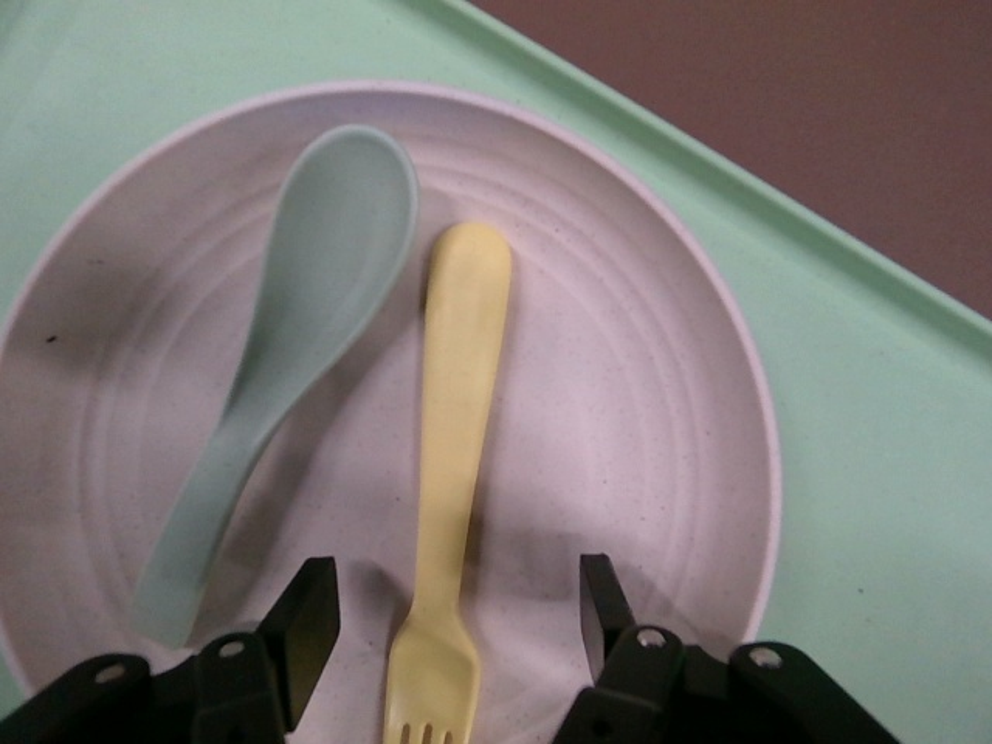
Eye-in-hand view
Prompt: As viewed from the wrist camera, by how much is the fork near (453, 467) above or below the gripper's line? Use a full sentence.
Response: The vertical component of the fork near (453, 467)'s offset from the gripper axis, in the wrist image, is 4 centimetres up.

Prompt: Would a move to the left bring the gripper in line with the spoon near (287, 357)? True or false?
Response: true

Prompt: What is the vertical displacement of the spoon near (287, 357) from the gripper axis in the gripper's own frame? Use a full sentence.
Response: To line the gripper up with the spoon near (287, 357) in its own frame, it must move 6 centimetres up.

